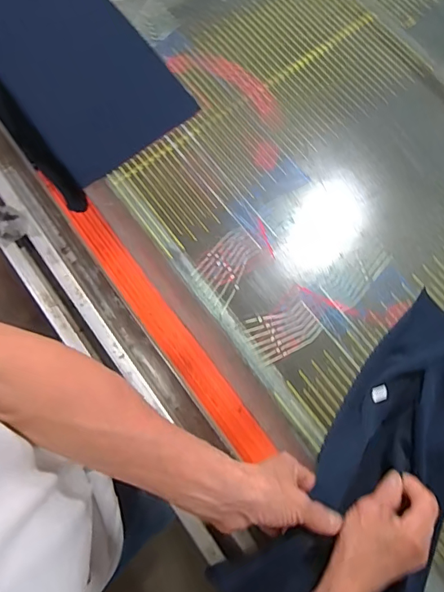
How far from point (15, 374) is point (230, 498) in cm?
20.3

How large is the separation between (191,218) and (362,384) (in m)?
0.308

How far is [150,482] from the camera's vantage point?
38.5 cm

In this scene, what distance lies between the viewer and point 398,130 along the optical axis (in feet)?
1.904

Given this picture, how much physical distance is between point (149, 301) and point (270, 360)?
1.213ft

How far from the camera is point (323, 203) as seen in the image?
57.3 centimetres

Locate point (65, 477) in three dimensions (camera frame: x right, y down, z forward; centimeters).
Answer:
(-13.1, 15.1, 40.4)

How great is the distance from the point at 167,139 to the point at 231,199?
130mm

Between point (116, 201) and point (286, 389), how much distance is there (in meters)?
0.340

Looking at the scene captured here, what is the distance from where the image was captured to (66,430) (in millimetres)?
353

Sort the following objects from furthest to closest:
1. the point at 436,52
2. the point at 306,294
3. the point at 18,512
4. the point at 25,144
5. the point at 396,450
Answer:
the point at 25,144
the point at 436,52
the point at 306,294
the point at 396,450
the point at 18,512

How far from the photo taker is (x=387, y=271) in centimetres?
54.6

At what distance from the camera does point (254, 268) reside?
0.563 m

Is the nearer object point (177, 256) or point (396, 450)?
point (396, 450)

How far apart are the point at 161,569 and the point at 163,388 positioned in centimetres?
88.6

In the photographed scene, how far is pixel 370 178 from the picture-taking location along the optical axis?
1.870 ft

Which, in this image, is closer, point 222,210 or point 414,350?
point 414,350

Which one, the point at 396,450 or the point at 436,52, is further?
the point at 436,52

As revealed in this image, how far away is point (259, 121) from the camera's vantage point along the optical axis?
23.93 inches

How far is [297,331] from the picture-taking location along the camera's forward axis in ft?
1.788

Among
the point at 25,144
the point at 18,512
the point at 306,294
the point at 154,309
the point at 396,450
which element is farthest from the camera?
the point at 154,309

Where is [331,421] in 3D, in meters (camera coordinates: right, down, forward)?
(0.134, 0.143, 0.516)

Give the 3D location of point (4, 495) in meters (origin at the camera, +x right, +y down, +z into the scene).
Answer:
(-0.140, 0.127, 0.314)
